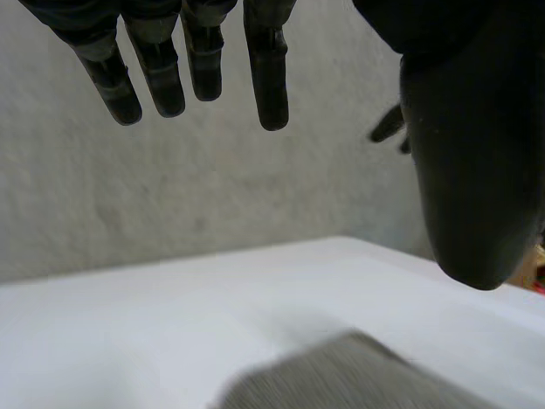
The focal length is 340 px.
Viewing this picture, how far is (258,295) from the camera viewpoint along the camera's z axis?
0.538 m

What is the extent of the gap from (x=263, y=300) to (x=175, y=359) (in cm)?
18.4

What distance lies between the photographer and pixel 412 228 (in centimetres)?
116.4

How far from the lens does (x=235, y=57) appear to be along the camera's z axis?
0.720m

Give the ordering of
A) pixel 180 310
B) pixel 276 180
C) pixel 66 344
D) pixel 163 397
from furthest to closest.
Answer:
pixel 276 180
pixel 180 310
pixel 66 344
pixel 163 397

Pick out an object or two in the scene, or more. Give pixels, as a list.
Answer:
- towel [359, 381]

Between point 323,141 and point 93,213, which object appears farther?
point 323,141

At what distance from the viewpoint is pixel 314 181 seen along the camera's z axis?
2.916ft

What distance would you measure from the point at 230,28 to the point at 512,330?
2.336ft

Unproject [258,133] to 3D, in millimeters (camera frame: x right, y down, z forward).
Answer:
(-32, -160, 776)

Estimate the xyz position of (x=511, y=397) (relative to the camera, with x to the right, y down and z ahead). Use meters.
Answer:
(0.223, 0.180, 0.315)

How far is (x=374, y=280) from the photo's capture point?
62.1 cm

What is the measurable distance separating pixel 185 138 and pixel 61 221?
0.883 feet

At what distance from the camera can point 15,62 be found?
1.717ft

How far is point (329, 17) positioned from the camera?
0.829 meters

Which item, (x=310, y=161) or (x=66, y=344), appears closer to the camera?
(x=66, y=344)

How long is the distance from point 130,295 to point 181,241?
20.3cm

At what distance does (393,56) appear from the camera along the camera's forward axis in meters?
0.968
